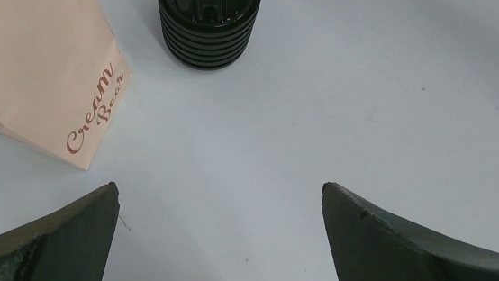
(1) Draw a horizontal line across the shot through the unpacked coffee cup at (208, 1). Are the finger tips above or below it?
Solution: below
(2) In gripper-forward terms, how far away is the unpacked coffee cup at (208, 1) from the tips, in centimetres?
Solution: 21
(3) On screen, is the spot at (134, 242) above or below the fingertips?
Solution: below
